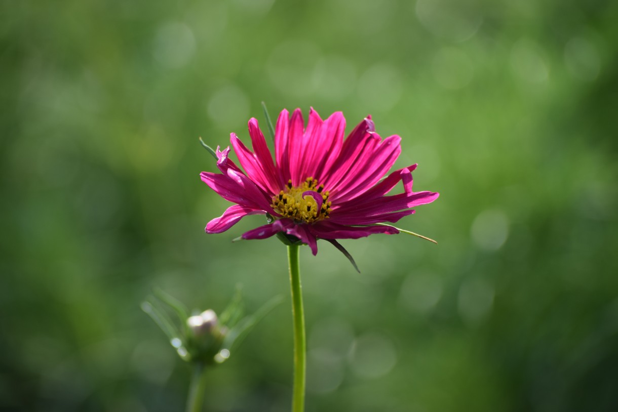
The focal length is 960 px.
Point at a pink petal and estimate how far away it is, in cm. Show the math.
Position in the image: (347, 230)
Opposite edges: (309, 229), (398, 231)
Apparent size = √((398 − 309)² + (231 − 229)²) = 89 px
Physical size ≈ 2.2 cm
Distance = focal length × physical size ÷ apparent size = 960 × 2.2 ÷ 89 = 23.7 cm
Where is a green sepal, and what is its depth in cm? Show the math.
Position in the image: (408, 232)
Opposite edges: (375, 223), (437, 242)
Apparent size = √((437 − 375)² + (242 − 223)²) = 65 px
Physical size ≈ 1.5 cm
Distance = focal length × physical size ÷ apparent size = 960 × 1.5 ÷ 65 = 22.2 cm
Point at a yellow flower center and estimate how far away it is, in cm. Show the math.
Position in the image: (302, 202)
Opposite edges: (272, 201), (330, 202)
Apparent size = √((330 − 272)² + (202 − 201)²) = 58 px
Physical size ≈ 1.7 cm
Distance = focal length × physical size ÷ apparent size = 960 × 1.7 ÷ 58 = 28.1 cm
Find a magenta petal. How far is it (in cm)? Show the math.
Position in the image: (385, 205)
Opposite edges: (331, 213), (438, 195)
Apparent size = √((438 − 331)² + (213 − 195)²) = 109 px
Physical size ≈ 3.0 cm
Distance = focal length × physical size ÷ apparent size = 960 × 3.0 ÷ 109 = 26.4 cm
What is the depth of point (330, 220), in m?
0.272
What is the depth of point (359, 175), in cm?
27.5
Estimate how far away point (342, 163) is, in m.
0.278
